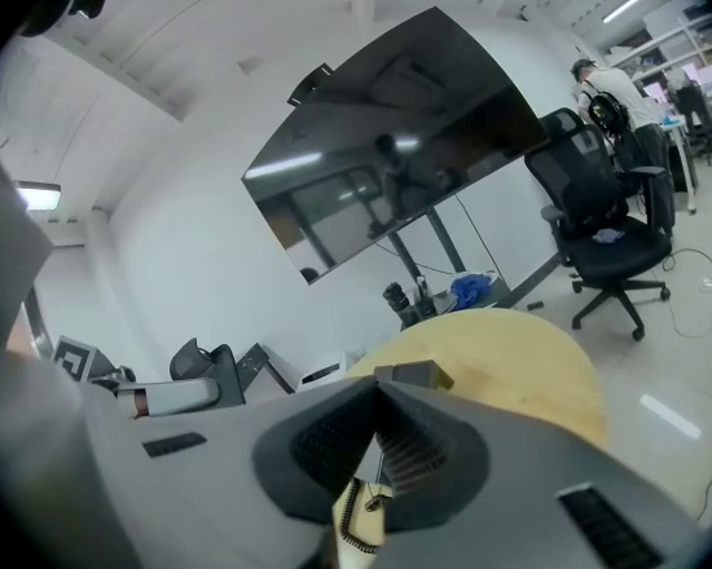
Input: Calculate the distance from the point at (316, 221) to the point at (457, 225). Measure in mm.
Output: Approximately 866mm
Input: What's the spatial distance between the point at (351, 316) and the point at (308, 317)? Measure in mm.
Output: Approximately 273mm
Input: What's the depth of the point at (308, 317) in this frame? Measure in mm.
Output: Approximately 1229mm
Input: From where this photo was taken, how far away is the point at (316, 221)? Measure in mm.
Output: Approximately 813mm
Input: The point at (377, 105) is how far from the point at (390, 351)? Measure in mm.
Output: Approximately 810mm
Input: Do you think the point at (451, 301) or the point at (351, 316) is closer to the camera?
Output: The point at (451, 301)
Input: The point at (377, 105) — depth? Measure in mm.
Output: Approximately 530mm
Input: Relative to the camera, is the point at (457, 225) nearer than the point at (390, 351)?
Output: Nope
